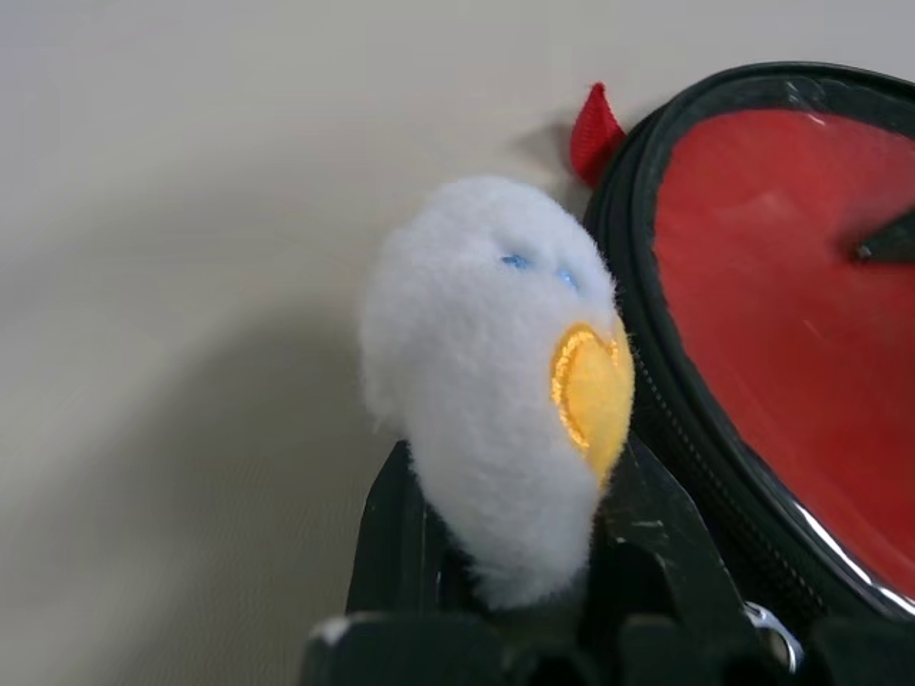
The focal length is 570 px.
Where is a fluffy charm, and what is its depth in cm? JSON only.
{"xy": [496, 360], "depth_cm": 5.6}
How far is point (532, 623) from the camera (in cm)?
6.1
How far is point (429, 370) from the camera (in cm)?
5.9
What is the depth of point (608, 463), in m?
0.06
